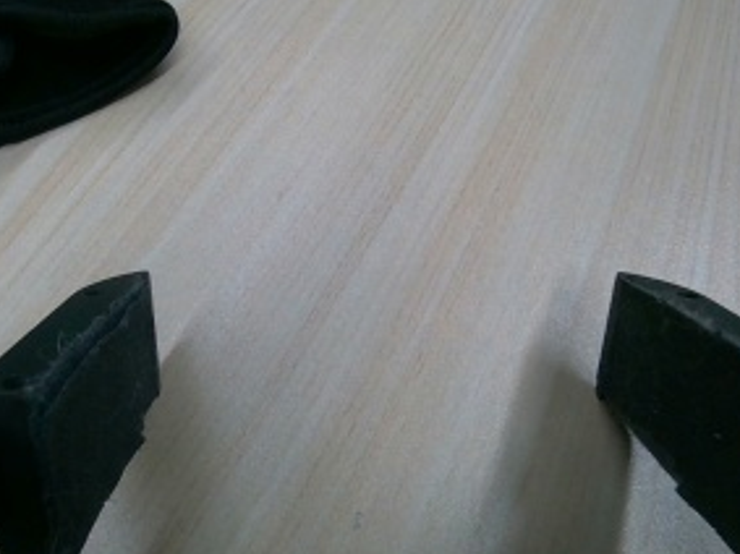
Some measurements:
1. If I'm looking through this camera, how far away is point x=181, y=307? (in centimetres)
10.8
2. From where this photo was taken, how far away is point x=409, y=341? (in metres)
0.109
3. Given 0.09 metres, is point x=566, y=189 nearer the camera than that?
no
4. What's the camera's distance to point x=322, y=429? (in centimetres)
10.0
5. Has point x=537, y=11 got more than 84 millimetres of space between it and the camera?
yes
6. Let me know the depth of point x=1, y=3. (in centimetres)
11.6
